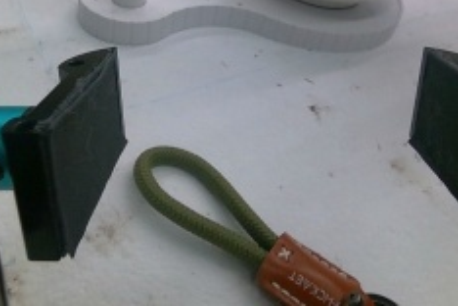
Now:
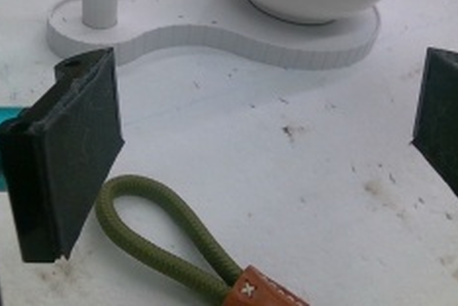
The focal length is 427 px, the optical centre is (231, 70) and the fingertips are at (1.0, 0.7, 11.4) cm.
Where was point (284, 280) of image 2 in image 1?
[317, 247]
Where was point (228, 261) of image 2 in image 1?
[263, 228]
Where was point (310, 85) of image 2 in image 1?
[334, 66]
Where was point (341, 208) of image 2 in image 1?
[369, 183]
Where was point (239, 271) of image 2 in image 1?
[275, 237]
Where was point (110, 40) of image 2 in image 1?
[140, 18]
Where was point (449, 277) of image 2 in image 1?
out of view
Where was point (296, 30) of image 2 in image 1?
[320, 13]
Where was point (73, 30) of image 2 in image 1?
[104, 9]
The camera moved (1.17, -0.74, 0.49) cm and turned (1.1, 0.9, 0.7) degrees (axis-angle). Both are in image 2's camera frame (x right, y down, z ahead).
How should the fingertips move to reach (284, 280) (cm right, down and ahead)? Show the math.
Same point in image 1: (317, 247)
Lens distortion: small
With the camera's turn undone = (317, 247) rotated by (-1.1, -0.9, -0.7) degrees = (313, 255)
Disparity in x = 313 - 284 = 29 px
Pixels from centre = 313 - 231 = 82 px
Depth = (focal length * move right - pixels from centre * move ahead) / disparity = (427 * 1.17 - 82 * 0.49) / 29 = (499.59 - 40.18) / 29 = 459.41 / 29 = 15.8 cm
Right of the camera = (x - centre x) * depth / focal length = (284 - 231) * 15.8 / 427 = 2.0 cm
Down from the camera = (y - centre y) * depth / focal length = (280 - 70) * 15.8 / 427 = 7.8 cm
Offset = (right, down, depth) - fingertips = (2.0, 7.8, 15.8) - (1.0, 0.7, 11.4) = (1.0, 7.1, 4.4) cm
If I closed now, would that point be between the fingertips? no
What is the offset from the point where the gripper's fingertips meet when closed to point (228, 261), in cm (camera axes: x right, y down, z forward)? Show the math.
Same point in image 1: (263, 228)
Lens distortion: small
With the camera's turn undone = (263, 228) rotated by (-1.1, -0.9, -0.7) degrees = (258, 237)
Disparity in x = 258 - 228 = 30 px
Pixels from centre = 258 - 231 = 27 px
Depth = (focal length * move right - pixels from centre * move ahead) / disparity = (427 * 1.17 - 27 * 0.49) / 30 = (499.59 - 13.23) / 30 = 486.36 / 30 = 16.2 cm
Right of the camera = (x - centre x) * depth / focal length = (228 - 231) * 16.2 / 427 = -0.1 cm
Down from the camera = (y - centre y) * depth / focal length = (261 - 70) * 16.2 / 427 = 7.2 cm
Offset = (right, down, depth) - fingertips = (-0.1, 7.2, 16.2) - (1.0, 0.7, 11.4) = (-1.1, 6.5, 4.8) cm
If I closed now, would that point be between the fingertips? no
